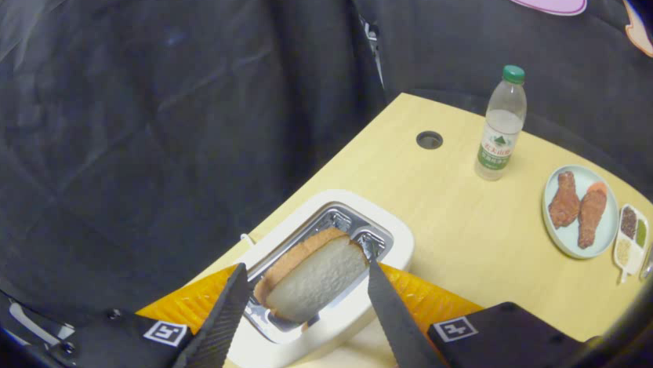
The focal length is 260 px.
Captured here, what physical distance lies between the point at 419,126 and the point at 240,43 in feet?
1.427

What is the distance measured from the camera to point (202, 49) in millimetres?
374

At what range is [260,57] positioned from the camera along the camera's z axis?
1.497 feet

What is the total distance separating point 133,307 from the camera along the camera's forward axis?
0.521 meters

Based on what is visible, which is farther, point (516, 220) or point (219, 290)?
point (516, 220)

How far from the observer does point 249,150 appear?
550 millimetres

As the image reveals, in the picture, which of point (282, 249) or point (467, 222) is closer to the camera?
point (282, 249)

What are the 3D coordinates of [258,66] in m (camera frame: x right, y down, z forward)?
(-0.139, -0.277, 0.465)

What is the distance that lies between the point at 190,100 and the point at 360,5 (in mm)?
498

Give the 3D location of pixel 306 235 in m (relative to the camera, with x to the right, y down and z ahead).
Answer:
(-0.019, 0.055, 0.238)

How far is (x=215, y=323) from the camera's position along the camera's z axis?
80 mm

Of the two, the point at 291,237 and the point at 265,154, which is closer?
the point at 291,237

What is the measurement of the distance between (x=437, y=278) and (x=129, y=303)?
79.6 centimetres

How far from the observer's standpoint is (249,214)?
25.09 inches

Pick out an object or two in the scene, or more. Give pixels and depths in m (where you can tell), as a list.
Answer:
- bottle (500, 126): 0.310 m
- toaster (347, 224): 0.232 m
- plate (582, 244)
- pale tabletop (480, 244): 0.331 m
- bread slice (316, 277)

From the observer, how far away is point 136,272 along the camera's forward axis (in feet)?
1.634

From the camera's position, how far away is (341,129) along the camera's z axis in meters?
0.715

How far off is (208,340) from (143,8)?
52.9 cm
